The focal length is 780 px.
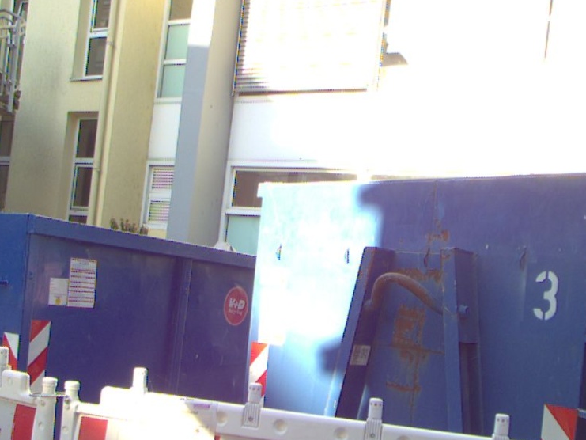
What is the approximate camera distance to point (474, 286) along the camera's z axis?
3.58 metres

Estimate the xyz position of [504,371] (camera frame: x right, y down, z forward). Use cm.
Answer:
(95, 65, 344)

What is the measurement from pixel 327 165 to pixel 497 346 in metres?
8.21

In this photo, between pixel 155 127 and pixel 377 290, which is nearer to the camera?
pixel 377 290

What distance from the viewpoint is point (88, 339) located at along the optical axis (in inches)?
190

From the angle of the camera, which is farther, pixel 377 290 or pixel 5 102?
pixel 5 102

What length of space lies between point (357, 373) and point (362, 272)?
49 cm

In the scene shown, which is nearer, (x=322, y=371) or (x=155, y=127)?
(x=322, y=371)

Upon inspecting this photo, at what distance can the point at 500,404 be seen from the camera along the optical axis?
3418 mm

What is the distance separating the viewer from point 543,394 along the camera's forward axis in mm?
3300

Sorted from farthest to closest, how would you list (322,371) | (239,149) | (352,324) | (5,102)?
(239,149)
(5,102)
(322,371)
(352,324)

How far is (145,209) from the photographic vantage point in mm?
13148

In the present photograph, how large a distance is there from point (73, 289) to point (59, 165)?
28.4 feet

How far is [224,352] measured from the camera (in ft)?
19.3

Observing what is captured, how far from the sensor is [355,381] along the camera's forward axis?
3.86 m

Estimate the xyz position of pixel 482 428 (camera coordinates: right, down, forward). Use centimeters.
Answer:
(85, 91, 346)

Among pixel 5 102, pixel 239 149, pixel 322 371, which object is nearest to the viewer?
pixel 322 371

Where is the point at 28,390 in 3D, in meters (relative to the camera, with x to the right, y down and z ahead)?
(-1.53, 0.94, 4.41)

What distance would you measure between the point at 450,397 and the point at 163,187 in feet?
33.0

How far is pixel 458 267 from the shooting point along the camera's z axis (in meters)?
3.53

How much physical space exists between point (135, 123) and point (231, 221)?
7.43ft

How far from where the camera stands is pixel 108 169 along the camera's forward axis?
12.4m

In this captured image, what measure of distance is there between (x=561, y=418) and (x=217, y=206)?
371 inches
